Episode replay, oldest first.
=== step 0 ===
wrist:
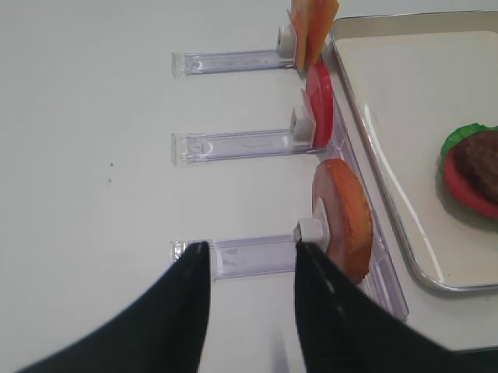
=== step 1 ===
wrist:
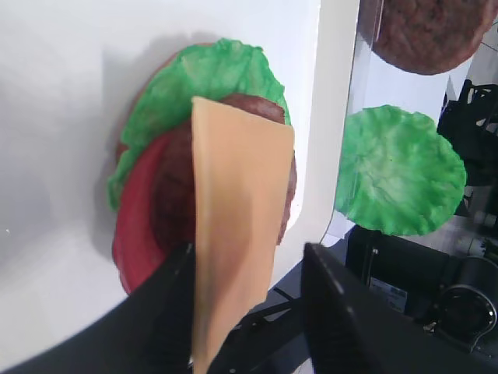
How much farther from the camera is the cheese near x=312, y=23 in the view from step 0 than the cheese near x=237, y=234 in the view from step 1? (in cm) 29cm
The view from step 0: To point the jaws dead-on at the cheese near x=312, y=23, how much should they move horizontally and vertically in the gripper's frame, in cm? 7cm right, 7cm up
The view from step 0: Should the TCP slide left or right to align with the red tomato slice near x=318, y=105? right
